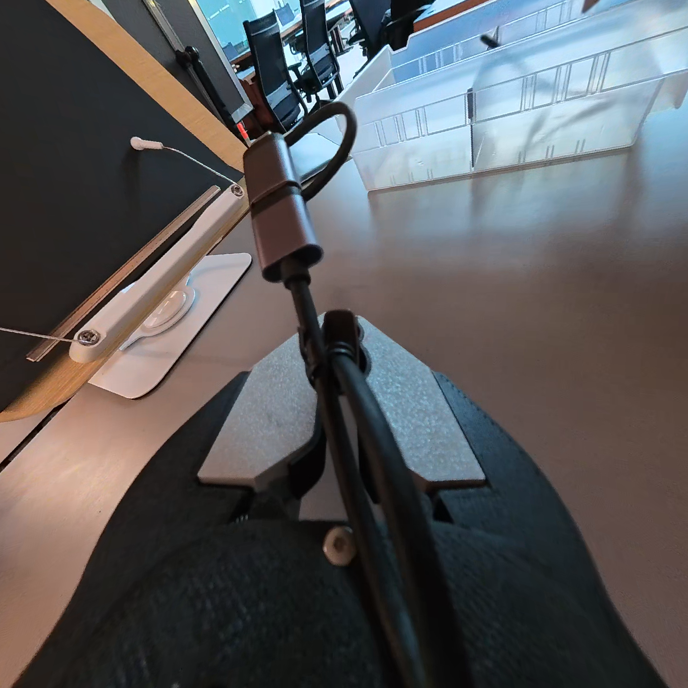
Which lies at a shorter distance from the camera: the grey metal hub at pixel <282, 208> or the grey table at pixel <521, 297>? The grey metal hub, by the look of it.
What is the depth value of point <504, 112>? Report lengths in mm. About 269 mm.
How far does point <242, 366> lie from the point of view of this shot? Report lengths in mm. Depth: 270 mm.
Okay, point <643, 346> versus point <371, 457>: which one's closer to the camera? Point <371, 457> sits closer.
in the picture how much farther away point <181, 160> is than point <618, 377>
Report lengths in mm. 128 mm farther.
Checking: how far is point <636, 305> from my camera right now? Report lengths in mm. 176 mm, roughly.
